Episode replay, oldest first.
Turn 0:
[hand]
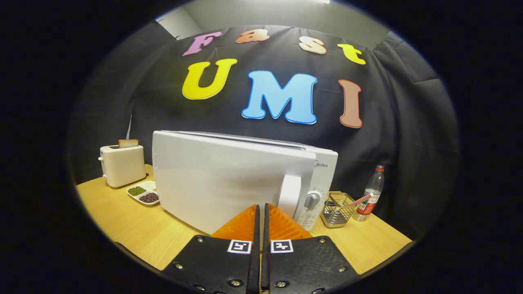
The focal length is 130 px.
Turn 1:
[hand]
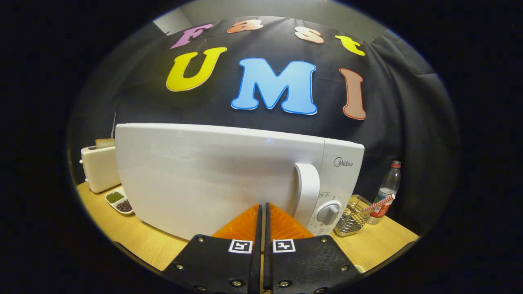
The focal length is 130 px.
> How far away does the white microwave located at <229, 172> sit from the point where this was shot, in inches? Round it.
around 5 in
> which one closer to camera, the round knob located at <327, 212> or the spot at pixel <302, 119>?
the round knob located at <327, 212>
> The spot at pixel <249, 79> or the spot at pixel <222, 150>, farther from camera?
the spot at pixel <249, 79>
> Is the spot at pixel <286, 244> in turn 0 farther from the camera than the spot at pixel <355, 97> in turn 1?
no
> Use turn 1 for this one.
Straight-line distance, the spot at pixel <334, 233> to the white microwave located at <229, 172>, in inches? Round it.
around 12 in
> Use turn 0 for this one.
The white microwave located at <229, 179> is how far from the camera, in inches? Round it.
around 6 in
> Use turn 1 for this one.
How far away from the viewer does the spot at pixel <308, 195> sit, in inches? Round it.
around 4 in
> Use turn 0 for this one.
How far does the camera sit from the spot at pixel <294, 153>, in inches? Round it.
around 5 in
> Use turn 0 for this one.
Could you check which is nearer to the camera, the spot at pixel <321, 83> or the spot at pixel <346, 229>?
the spot at pixel <346, 229>
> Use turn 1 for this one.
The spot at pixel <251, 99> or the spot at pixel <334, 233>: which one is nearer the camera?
the spot at pixel <334, 233>
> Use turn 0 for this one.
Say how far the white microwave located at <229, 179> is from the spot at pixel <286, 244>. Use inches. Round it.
around 4 in
